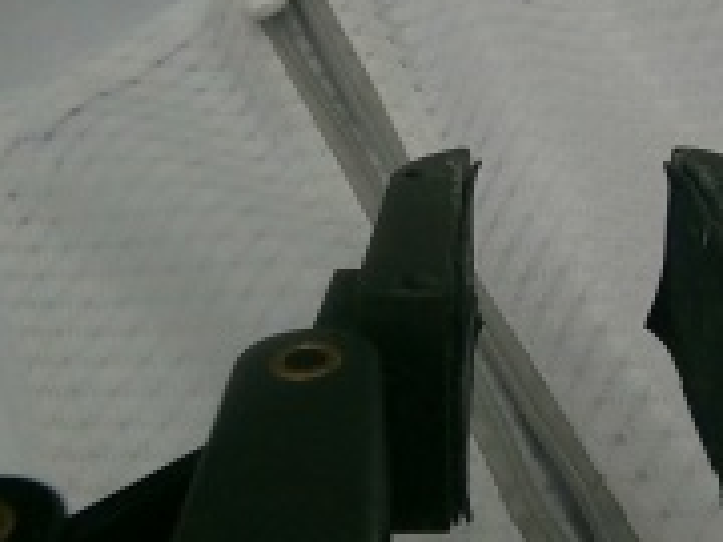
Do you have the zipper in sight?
yep

